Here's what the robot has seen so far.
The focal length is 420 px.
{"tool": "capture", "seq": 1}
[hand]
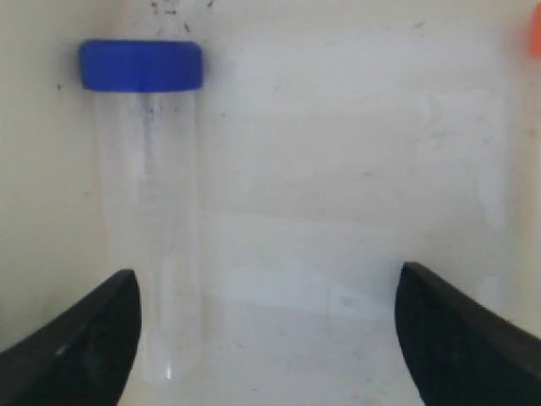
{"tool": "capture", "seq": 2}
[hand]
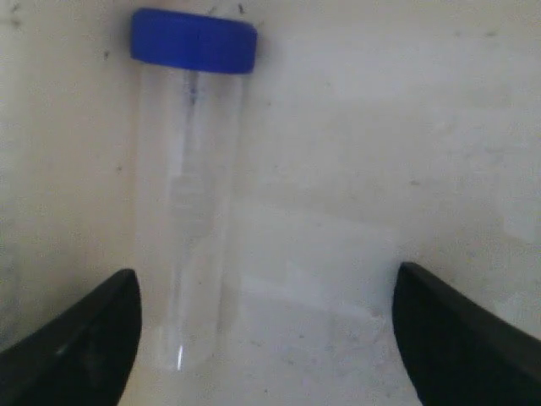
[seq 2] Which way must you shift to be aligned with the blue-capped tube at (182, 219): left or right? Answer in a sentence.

I'm going with left.

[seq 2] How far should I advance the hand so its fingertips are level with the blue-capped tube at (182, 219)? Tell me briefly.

28 mm in the pointing direction.

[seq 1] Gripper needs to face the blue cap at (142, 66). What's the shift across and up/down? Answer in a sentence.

Move 33 mm to the left and 62 mm up.

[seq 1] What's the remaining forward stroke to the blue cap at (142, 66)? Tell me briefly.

The blue cap at (142, 66): 16 mm.

